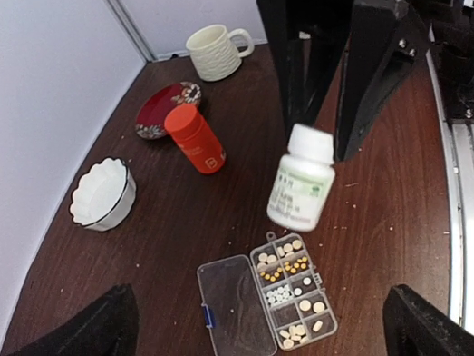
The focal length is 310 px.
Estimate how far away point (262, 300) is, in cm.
32.5
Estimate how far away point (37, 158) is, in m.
0.535
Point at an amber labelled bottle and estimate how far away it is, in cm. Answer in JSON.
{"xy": [187, 125], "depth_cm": 39.6}
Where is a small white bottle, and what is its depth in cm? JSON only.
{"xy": [305, 175], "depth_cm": 14.3}
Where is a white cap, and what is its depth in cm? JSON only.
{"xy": [311, 143], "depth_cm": 14.4}
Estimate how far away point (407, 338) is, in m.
0.077
